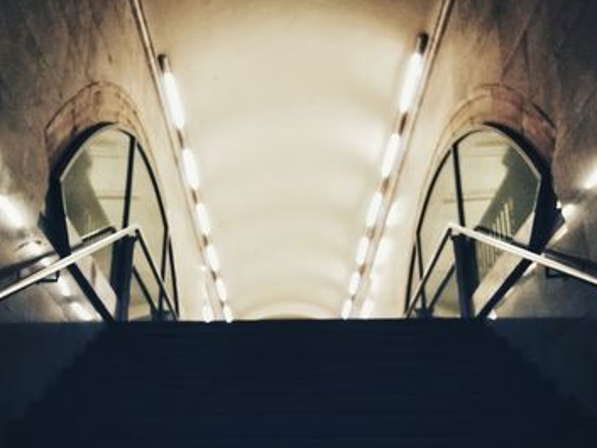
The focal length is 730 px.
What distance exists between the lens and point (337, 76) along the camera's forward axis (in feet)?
29.3

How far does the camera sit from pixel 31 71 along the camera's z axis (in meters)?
4.23

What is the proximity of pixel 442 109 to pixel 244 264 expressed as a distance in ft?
26.8

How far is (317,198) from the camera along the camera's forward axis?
12.7m

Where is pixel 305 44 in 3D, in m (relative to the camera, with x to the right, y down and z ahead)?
(0.07, -2.02, 8.27)

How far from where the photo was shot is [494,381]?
12.8ft

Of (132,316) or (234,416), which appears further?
(132,316)

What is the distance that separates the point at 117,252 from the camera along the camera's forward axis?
641 centimetres

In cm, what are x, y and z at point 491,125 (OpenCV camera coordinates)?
(157, -80, 602)

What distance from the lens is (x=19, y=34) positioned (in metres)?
4.02

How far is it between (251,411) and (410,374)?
1.01 meters

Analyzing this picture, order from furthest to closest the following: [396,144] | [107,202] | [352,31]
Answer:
1. [396,144]
2. [352,31]
3. [107,202]

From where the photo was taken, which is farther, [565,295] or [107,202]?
[107,202]

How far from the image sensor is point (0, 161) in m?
3.80

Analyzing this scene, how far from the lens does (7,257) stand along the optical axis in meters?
3.82

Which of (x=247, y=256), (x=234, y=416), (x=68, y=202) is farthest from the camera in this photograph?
(x=247, y=256)

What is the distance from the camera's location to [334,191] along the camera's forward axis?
1235 centimetres

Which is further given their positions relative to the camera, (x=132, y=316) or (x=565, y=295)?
(x=132, y=316)

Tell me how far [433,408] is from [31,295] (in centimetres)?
231

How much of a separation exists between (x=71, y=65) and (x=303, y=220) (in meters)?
8.94

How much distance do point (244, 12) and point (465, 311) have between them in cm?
378

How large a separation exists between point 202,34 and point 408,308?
4.04 m

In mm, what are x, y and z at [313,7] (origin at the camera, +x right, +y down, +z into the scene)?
(158, -2260, 7688)
